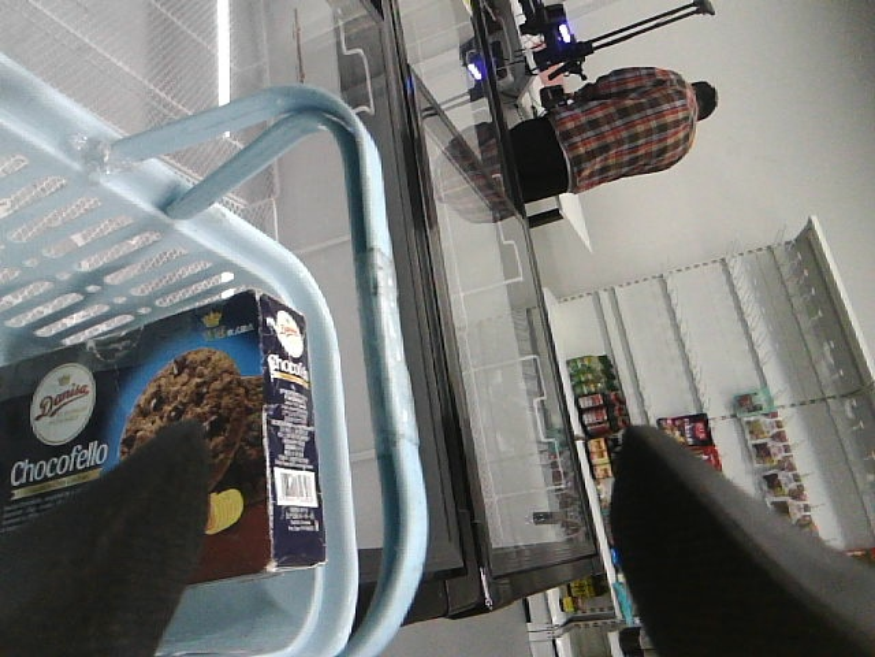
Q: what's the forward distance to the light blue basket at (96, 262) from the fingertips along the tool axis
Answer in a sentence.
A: Moving straight along its axis, the tool tip reaches the level of the light blue basket at (96, 262) after 7.6 in.
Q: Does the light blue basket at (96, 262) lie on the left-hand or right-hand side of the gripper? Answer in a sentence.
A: To center on the light blue basket at (96, 262), the arm must translate left.
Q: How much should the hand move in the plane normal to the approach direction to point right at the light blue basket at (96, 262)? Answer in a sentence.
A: The alignment correction needed for the light blue basket at (96, 262) in gripper coordinates is 5.6 in to the left and 1.0 in down.
